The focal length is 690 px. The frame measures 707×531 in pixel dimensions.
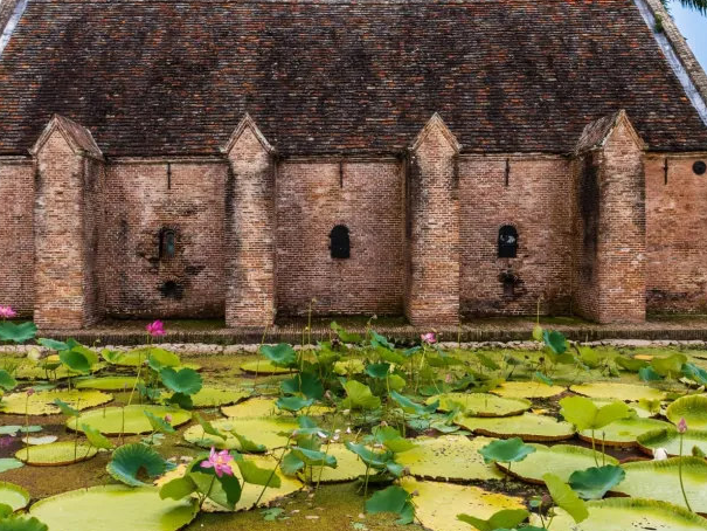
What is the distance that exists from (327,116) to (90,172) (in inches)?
215

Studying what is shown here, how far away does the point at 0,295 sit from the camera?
15.4 metres

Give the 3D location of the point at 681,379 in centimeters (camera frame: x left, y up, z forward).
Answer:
(-455, -158, 985)

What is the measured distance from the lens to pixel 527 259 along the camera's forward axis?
1621cm

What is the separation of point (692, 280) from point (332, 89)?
945cm

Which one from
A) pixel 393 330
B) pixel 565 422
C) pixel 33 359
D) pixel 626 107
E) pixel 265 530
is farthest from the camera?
pixel 626 107

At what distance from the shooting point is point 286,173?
51.6 ft

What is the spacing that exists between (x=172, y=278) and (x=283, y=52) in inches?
252

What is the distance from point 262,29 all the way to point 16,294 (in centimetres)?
895

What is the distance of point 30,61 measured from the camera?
16699mm

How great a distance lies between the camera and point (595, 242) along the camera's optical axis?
14980 mm

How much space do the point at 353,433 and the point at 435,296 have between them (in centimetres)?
763

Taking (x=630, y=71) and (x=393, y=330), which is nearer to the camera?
(x=393, y=330)

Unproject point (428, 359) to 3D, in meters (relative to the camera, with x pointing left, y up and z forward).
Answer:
(-1.00, -1.26, 9.37)

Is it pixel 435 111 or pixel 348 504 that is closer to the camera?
pixel 348 504

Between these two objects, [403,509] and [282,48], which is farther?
[282,48]

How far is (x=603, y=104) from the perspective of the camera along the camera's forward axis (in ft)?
54.0

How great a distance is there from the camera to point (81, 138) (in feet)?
47.6

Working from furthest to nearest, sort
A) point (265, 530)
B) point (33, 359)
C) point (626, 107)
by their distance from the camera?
point (626, 107)
point (33, 359)
point (265, 530)

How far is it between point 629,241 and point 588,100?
12.6 ft

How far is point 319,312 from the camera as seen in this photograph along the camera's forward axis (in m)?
15.9

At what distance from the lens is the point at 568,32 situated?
59.5ft

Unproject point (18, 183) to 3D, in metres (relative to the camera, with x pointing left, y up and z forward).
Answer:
(7.52, 1.85, 15.25)
